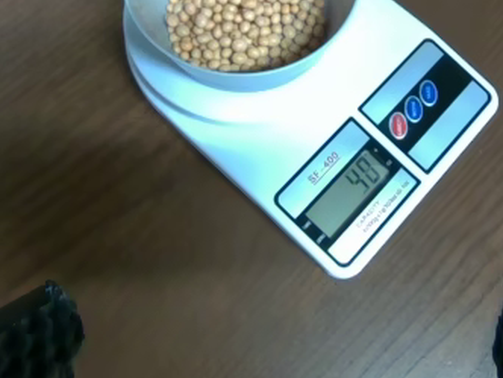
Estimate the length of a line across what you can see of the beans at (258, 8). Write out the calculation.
True size ≈ 9.0 cm
Edge pixels: (165, 18), (323, 2)
Size in the image = √((323 − 165)² + (18 − 2)²) = 159 px
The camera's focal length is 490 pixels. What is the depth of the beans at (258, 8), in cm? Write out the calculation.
Distance = focal length × true size / size in the image = 490 × 9.0 / 159 = 27.7 cm
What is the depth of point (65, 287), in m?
0.274
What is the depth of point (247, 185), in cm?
27.4
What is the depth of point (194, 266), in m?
0.280
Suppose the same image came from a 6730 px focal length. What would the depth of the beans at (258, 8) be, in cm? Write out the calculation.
Distance = focal length × true size / size in the image = 6730 × 9.0 / 159 = 380.9 cm
